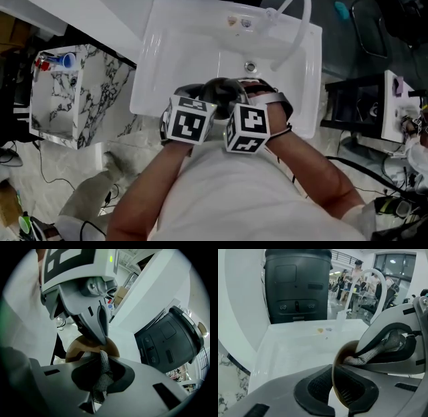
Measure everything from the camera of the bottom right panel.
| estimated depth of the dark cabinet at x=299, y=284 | 43.3 cm |
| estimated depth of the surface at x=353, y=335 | 47.0 cm |
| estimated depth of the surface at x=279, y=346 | 31.7 cm |
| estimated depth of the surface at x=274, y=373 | 22.9 cm |
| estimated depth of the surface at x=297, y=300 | 50.8 cm |
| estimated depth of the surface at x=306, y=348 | 36.8 cm |
